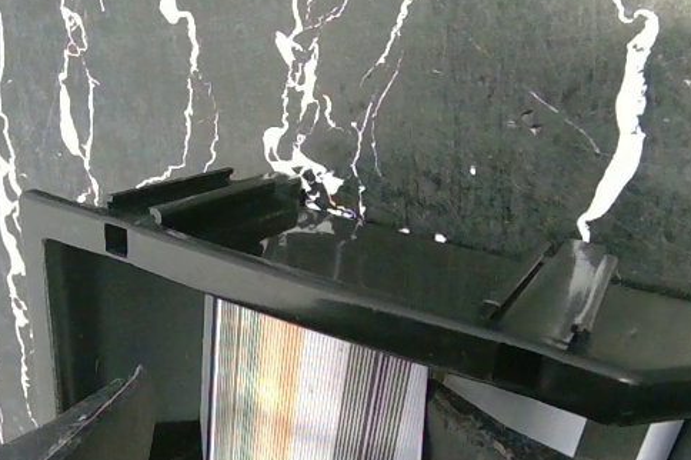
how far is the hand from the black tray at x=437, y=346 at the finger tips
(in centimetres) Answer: 5.2
